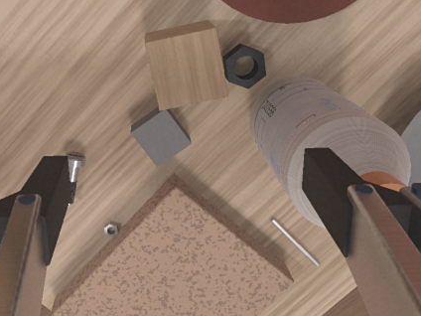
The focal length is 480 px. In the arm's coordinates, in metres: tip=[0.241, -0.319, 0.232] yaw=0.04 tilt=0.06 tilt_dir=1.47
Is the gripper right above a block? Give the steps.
Block: pixel (160, 135)
Going straight down, the gripper lands at: (168, 81)
Error right in the picture ~ -0.005 m
Error up in the picture ~ -0.044 m
Picture right, in the arm's axes = (cos(yaw), sin(yaw)) = (cos(0.04), sin(0.04)) = (0.999, 0.040)
Picture up, in the arm's axes = (-sin(yaw), cos(yaw)) = (-0.040, 0.999)
Move = error right * picture right + error up * picture up = -0.005 * (0.999, 0.040) + (-0.044) * (-0.040, 0.999) = (-0.003, -0.044) m
Target = tip + move = (0.241, -0.319) + (-0.003, -0.044) = (0.238, -0.363) m
Length of the move = sqrt((-0.003)**2 + (-0.044)**2) = 0.044 m
Lined up (within 0.02 m)? 0.044 >= 0.02, so no
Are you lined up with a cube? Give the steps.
Cube: pixel (186, 64)
Going straight down, the gripper lands at: (168, 81)
Error right in the picture ~ 0.011 m
Error up in the picture ~ 0.010 m
Picture right, in the arm's axes = (cos(yaw), sin(yaw)) = (cos(0.04), sin(0.04)) = (0.999, 0.040)
Picture up, in the arm's axes = (-sin(yaw), cos(yaw)) = (-0.040, 0.999)
Move = error right * picture right + error up * picture up = 0.011 * (0.999, 0.040) + 0.010 * (-0.040, 0.999) = (0.011, 0.010) m
Target = tip + move = (0.241, -0.319) + (0.011, 0.010) = (0.252, -0.309) m
Length of the move = sqrt(0.011**2 + 0.010**2) = 0.015 m
Lined up (within 0.02 m)? 0.015 < 0.02, so yes
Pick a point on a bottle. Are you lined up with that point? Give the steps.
Bottle: pixel (324, 123)
Going straight down, the gripper lands at: (168, 81)
Error right in the picture ~ 0.078 m
Error up in the picture ~ -0.012 m
Picture right, in the arm's axes = (cos(yaw), sin(yaw)) = (cos(0.04), sin(0.04)) = (0.999, 0.040)
Picture up, in the arm's axes = (-sin(yaw), cos(yaw)) = (-0.040, 0.999)
Move = error right * picture right + error up * picture up = 0.078 * (0.999, 0.040) + (-0.012) * (-0.040, 0.999) = (0.078, -0.009) m
Target = tip + move = (0.241, -0.319) + (0.078, -0.009) = (0.319, -0.328) m
Length of the move = sqrt(0.078**2 + (-0.009)**2) = 0.079 m
Lined up (within 0.02 m)? 0.079 >= 0.02, so no
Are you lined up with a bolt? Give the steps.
Bolt: pixel (75, 169)
Going straight down, the gripper lands at: (168, 81)
Error right in the picture ~ -0.066 m
Error up in the picture ~ -0.068 m
Picture right, in the arm's axes = (cos(yaw), sin(yaw)) = (cos(0.04), sin(0.04)) = (0.999, 0.040)
Picture up, in the arm's axes = (-sin(yaw), cos(yaw)) = (-0.040, 0.999)
Move = error right * picture right + error up * picture up = -0.066 * (0.999, 0.040) + (-0.068) * (-0.040, 0.999) = (-0.063, -0.071) m
Target = tip + move = (0.241, -0.319) + (-0.063, -0.071) = (0.178, -0.390) m
Length of the move = sqrt((-0.063)**2 + (-0.071)**2) = 0.095 m
Lined up (within 0.02 m)? 0.095 >= 0.02, so no
